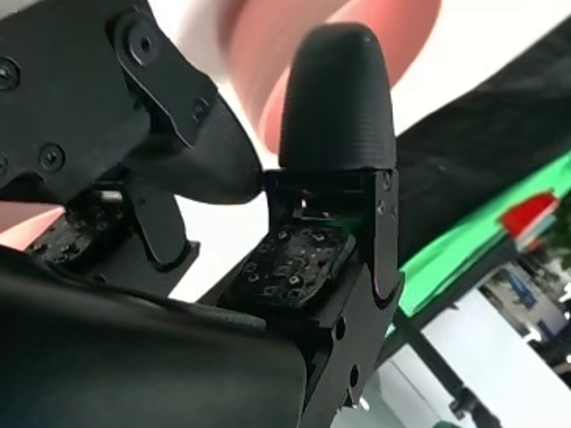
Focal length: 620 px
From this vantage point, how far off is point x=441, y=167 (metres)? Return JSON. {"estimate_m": 0.876}
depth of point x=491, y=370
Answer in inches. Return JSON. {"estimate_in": 65.8}
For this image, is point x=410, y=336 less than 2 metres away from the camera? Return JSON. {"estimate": true}
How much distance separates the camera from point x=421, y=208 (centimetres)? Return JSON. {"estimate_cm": 84.6}
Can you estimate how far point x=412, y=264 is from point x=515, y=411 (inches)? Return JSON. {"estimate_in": 40.6}
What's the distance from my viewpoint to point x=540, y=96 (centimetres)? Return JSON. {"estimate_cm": 95.0}
